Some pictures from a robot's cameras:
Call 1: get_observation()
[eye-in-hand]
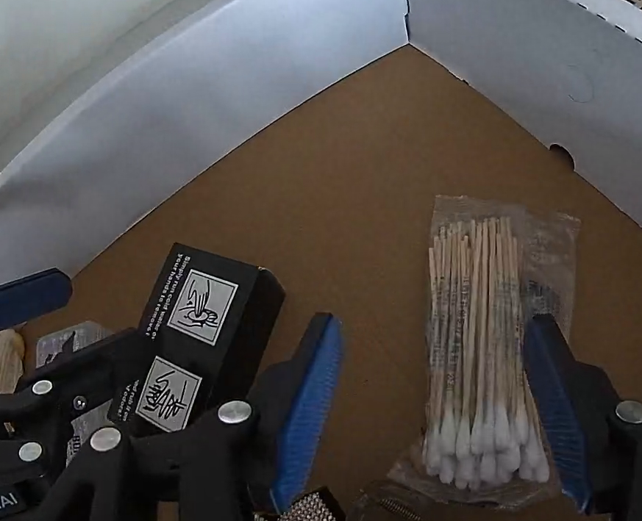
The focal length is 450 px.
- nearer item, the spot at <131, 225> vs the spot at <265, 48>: The spot at <265, 48>
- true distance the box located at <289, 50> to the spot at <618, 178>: 20 cm
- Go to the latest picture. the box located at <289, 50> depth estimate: 26 cm
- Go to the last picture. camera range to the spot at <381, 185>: 24 cm
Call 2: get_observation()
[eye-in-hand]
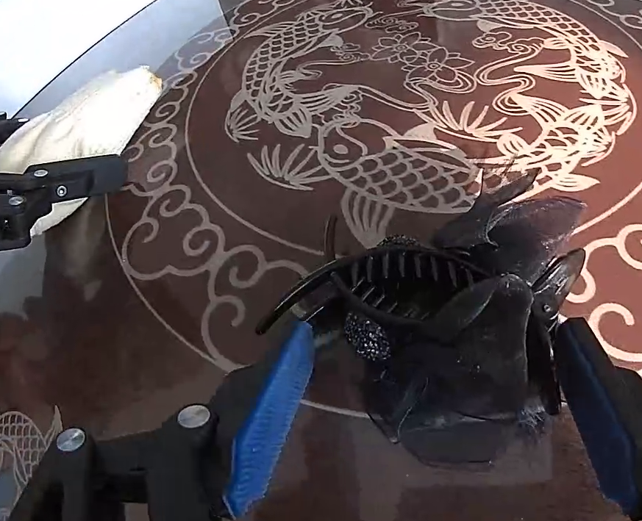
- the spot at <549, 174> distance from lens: 14 cm
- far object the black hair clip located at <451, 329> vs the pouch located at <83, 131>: The pouch
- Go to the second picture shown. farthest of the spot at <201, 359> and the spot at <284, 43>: The spot at <284, 43>
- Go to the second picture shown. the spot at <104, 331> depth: 16 cm
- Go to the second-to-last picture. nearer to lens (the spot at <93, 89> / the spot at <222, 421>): The spot at <222, 421>
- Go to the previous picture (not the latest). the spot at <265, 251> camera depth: 24 cm
